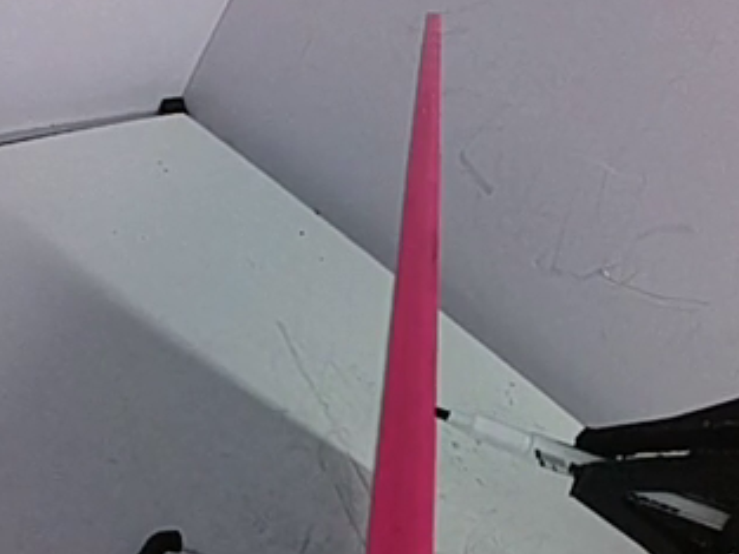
Could you estimate how far point x=105, y=251 is from the camera in millimeters?
542 millimetres
Next: point x=190, y=128 or point x=492, y=397, which is closer to the camera?
point x=492, y=397
Which one's nearer, point x=239, y=152 or point x=43, y=378?
point x=43, y=378
How far away from the viewer does point x=716, y=345 sit in millimeters?
648 millimetres
If I drew a straight line from point x=239, y=152 to point x=716, y=345, how long would it be in millimeters?
491 millimetres
400 millimetres — is point x=537, y=425 closer than that to the camera?
no
